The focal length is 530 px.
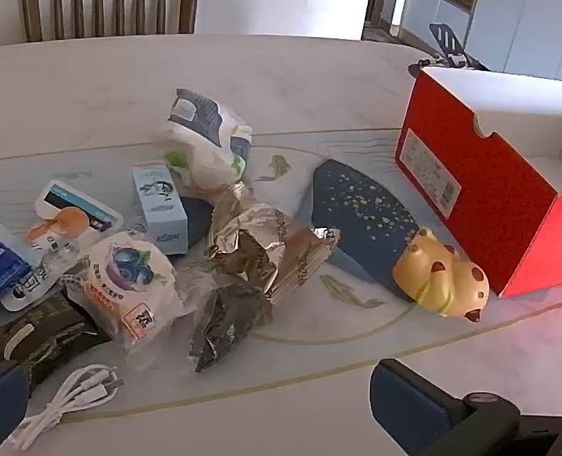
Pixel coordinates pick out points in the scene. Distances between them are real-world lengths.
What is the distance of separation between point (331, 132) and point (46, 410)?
0.43m

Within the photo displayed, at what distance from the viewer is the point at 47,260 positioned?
1.194ft

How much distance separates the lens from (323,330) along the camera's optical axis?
0.37 m

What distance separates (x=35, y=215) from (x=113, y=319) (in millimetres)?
155

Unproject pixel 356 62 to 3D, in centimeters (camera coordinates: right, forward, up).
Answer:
(12.0, 78.5, 25.2)

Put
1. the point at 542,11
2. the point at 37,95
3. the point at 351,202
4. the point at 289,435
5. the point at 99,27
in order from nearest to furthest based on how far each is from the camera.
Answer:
1. the point at 289,435
2. the point at 351,202
3. the point at 37,95
4. the point at 99,27
5. the point at 542,11

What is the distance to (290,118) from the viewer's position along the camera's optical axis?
604 millimetres

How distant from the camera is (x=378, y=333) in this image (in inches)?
14.93

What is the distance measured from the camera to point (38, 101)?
0.56 meters

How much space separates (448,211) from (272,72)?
33.1 cm

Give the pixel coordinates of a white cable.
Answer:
(69,404)

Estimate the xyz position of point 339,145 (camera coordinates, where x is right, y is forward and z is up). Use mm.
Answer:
(65, 578, 89)

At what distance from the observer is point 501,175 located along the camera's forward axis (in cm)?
41.2

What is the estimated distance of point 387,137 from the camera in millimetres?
610

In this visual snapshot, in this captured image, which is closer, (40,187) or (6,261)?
(6,261)

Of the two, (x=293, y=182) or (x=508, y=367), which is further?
(x=293, y=182)

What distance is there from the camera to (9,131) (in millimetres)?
503

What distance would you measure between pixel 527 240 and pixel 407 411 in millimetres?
320
